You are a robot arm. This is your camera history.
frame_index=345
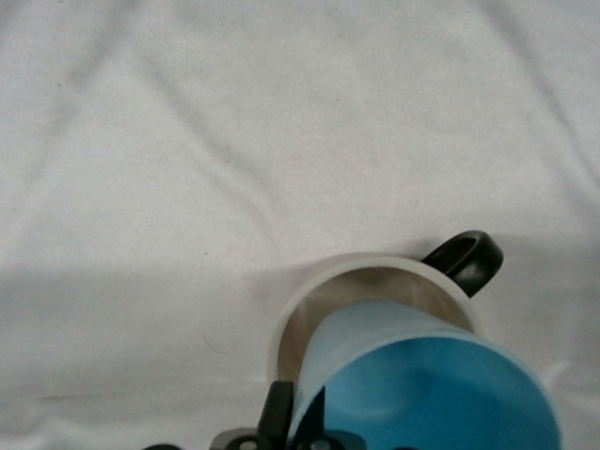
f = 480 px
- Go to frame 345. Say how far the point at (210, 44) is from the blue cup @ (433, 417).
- The straight-line distance between the point at (210, 44) and the blue cup @ (433, 417) is 23.3 centimeters.
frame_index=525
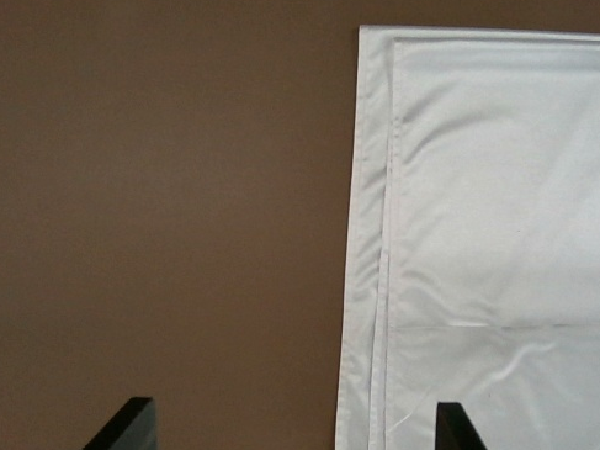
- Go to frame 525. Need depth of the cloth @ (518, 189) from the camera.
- Relative to the camera, the cloth @ (518, 189) sits at a depth of 58.1 centimeters.
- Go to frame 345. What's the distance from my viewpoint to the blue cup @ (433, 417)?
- The blue cup @ (433, 417) sits 19.1 centimeters from the camera.
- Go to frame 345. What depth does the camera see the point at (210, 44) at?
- As far as I can tell, the point at (210, 44) is 28.5 centimeters from the camera.
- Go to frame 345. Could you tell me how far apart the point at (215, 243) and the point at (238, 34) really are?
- Straight-line distance, the point at (215, 243) to the point at (238, 34): 12.2 centimeters.
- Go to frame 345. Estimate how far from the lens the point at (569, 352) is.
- Looking through the camera, the point at (569, 352) is about 27.7 centimeters away.
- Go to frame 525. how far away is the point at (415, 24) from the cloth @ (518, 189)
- The real-world distance between the cloth @ (518, 189) and the point at (415, 24) is approximately 24.0 centimeters.
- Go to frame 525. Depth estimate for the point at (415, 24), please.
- The point at (415, 24) appears at a camera distance of 58.6 centimeters.
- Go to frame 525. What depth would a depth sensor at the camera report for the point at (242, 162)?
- From the lens, the point at (242, 162) is about 60.5 centimeters away.
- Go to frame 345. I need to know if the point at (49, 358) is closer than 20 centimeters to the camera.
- No
